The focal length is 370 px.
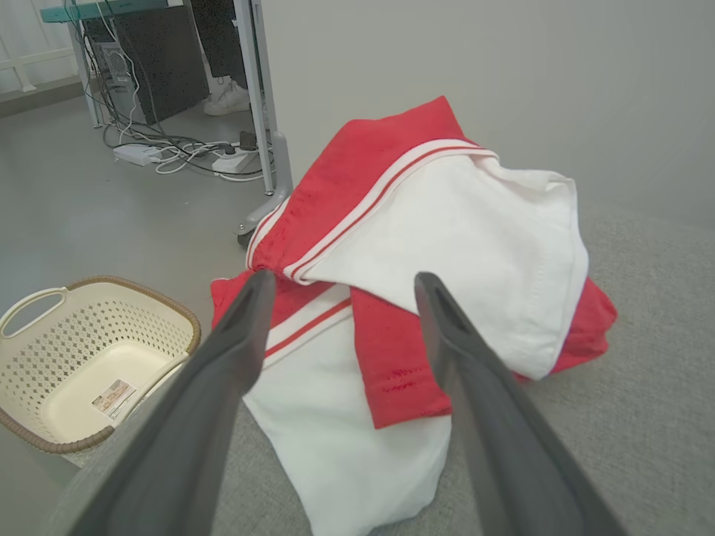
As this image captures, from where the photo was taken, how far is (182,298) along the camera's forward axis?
814 millimetres

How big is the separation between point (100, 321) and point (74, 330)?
0.04 meters

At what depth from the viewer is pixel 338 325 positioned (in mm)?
180

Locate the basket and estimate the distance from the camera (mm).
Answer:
(80,364), 643 mm

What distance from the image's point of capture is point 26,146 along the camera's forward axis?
1.60m

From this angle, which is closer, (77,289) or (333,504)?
(333,504)

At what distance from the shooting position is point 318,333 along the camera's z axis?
0.603 feet

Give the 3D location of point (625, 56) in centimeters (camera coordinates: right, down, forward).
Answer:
(37.5, -29.7, 48.9)

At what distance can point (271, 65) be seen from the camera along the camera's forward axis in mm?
824

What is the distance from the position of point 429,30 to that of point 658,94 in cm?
36.1

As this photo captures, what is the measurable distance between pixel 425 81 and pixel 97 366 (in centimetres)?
79.6

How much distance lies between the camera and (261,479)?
17.5cm

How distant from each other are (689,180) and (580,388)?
0.54m

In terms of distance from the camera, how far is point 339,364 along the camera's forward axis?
0.17m

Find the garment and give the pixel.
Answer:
(430, 245)

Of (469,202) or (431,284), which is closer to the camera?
(431,284)

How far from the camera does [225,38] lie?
1523mm

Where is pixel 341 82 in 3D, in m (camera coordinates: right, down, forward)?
(-0.034, -0.391, 0.754)

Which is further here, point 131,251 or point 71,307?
point 131,251
